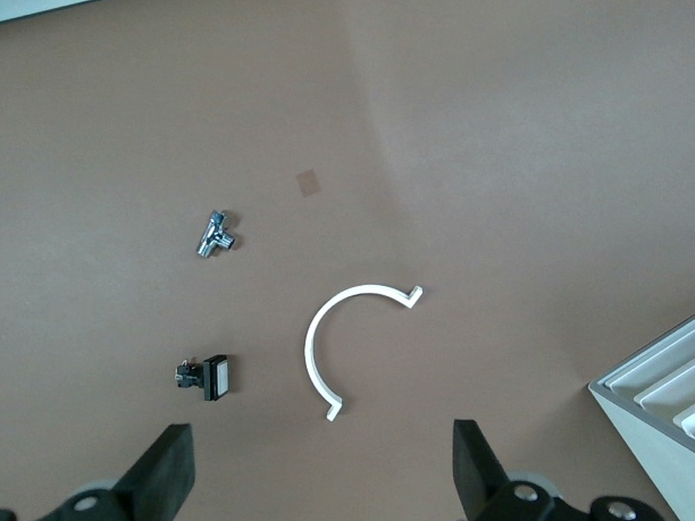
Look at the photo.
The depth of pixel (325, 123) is 55 centimetres.
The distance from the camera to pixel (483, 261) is 55 centimetres.
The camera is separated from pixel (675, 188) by 54 centimetres.
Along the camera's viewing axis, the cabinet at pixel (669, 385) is 46 centimetres out.
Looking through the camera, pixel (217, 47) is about 55 centimetres away.
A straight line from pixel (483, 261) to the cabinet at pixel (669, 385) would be 24 centimetres long.
